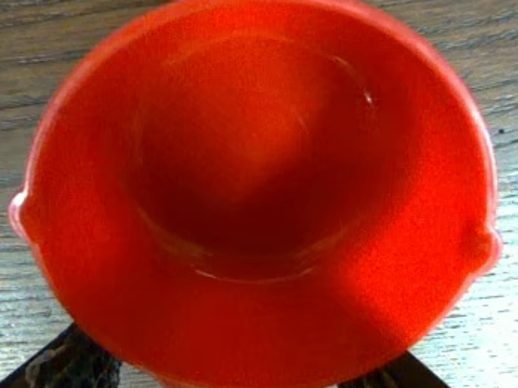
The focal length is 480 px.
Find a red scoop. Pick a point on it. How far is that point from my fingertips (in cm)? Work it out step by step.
Where the fingertips would meet: at (234, 335), depth ≈ 9.5 cm
Red scoop: at (253, 179), depth ≈ 8.7 cm
Ahead = object depth - fingertip depth = 8.7 - 9.5 = -0.8 cm
Right of the fingertips ≈ 0.4 cm
Down from the fingertips ≈ -3.1 cm
Distance = √(ahead² + right² + down²) = √((-0.8)² + 0.4² + (-3.1)²) = 3.2 cm
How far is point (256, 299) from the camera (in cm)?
8.4
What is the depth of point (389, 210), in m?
0.079
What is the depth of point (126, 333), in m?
0.071
